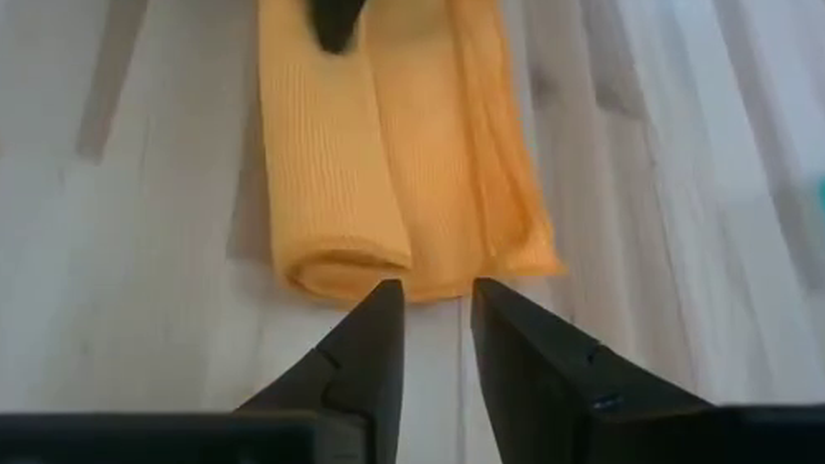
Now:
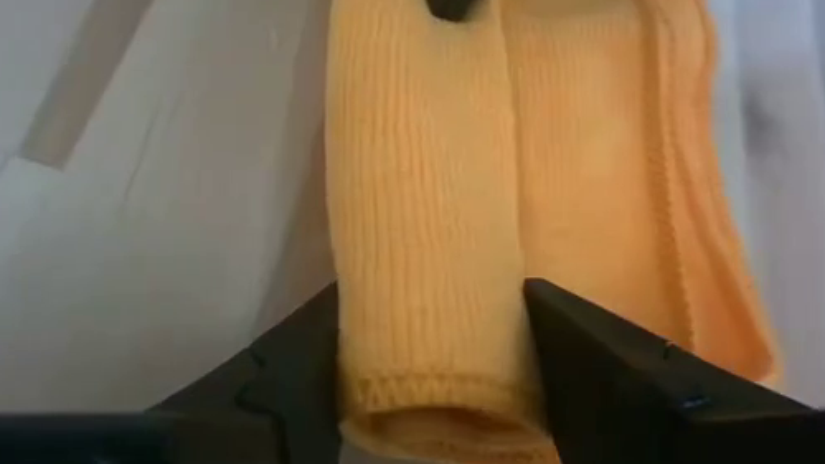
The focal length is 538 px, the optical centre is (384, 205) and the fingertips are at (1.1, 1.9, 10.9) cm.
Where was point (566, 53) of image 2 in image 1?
[405, 59]
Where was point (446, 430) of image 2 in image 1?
[345, 269]
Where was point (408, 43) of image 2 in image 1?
[309, 72]
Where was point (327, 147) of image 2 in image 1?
[265, 140]
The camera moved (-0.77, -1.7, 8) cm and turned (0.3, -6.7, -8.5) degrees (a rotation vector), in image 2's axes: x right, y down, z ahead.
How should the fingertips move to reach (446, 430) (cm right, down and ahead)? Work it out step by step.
Match in image 1: (345, 269)
Lens distortion: small
With the camera's turn undone = (345, 269) rotated by (-0.3, 6.7, 8.5) degrees = (399, 270)
Disparity in y = 270 − 430 = -160 px
Pixels from centre = 270 − 205 = 65 px
Depth = (focal length × move down − pixels from centre × move ahead) ÷ disparity = (538 × (-1.7) − 65 × 8) ÷ (-160) = (-914.6 − 520) ÷ (-160) = -1434.6 ÷ (-160) = 9.0 cm
Right of the camera = (x − centre x) × depth ÷ focal length = (446 − 384) × 9.0 ÷ 538 = 1.0 cm
Down from the camera = (y − centre y) × depth ÷ focal length = (430 − 205) × 9.0 ÷ 538 = 3.8 cm
From the fingertips = (right, down, depth) − fingertips = (1.0, 3.8, 9.0) − (1.1, 1.9, 10.9) = (-0.1, 1.9, -1.9) cm
Between the fingers? maybe
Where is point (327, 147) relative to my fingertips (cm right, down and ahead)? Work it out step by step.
Match in image 1: (265, 140)
Lens distortion: small, but the point shifts too little to triangulate reliably
Depth by eye ≈ 10.5 cm
Right of the camera = (x − centre x) × depth ÷ focal length = (327 − 384) × 10.5 ÷ 538 = -1.1 cm
Down from the camera = (y − centre y) × depth ÷ focal length = (147 − 205) × 10.5 ÷ 538 = -1.1 cm
From the fingertips = (right, down, depth) − fingertips = (-1.1, -1.1, 10.5) − (1.1, 1.9, 10.9) = (-2.2, -3.0, -0.4) cm
Between the fingers? no
